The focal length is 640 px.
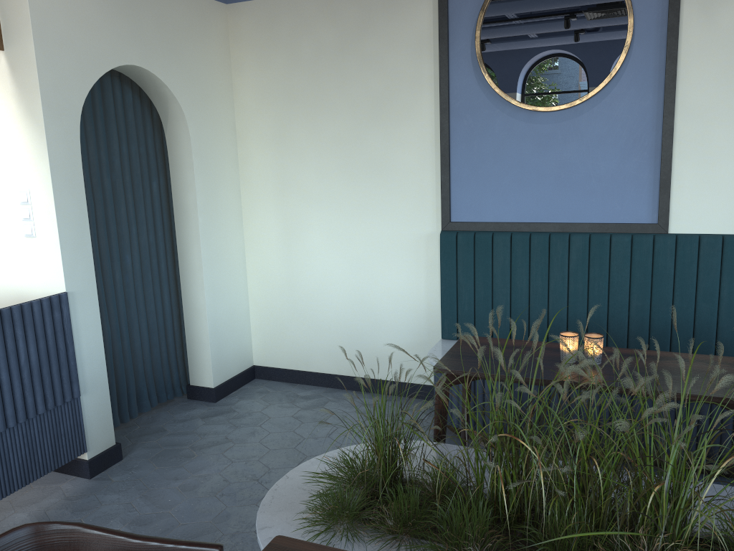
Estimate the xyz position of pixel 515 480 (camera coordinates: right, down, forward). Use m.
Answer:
(0.43, 0.60, 1.86)

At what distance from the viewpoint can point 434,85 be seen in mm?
3886

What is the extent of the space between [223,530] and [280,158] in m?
2.48

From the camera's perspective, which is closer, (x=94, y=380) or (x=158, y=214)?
(x=94, y=380)

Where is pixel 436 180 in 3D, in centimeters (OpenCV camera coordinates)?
(43, -60, 399)

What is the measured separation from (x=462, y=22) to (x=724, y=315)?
221cm

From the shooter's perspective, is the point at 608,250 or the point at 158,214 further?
the point at 158,214

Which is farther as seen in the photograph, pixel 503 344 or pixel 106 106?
pixel 106 106

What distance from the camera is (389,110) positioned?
4.03 meters

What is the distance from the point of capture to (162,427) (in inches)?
158

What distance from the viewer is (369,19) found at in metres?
3.97

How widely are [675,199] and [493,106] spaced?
3.75ft

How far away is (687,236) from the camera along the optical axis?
11.3 feet

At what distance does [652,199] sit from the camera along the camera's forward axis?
11.6 feet

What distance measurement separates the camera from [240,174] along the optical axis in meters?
4.55

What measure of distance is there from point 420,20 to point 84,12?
1877 millimetres

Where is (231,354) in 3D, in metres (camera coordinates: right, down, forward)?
(-0.97, 0.57, 4.56)

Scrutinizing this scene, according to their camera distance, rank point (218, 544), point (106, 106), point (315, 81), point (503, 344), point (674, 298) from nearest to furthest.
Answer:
point (218, 544) → point (503, 344) → point (674, 298) → point (106, 106) → point (315, 81)

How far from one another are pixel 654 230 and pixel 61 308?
3.17m

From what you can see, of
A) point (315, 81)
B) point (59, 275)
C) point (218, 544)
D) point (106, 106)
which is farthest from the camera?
point (315, 81)

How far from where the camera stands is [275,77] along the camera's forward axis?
14.1 feet

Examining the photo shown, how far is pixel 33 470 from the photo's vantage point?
307 centimetres

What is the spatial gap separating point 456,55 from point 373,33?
0.56 meters
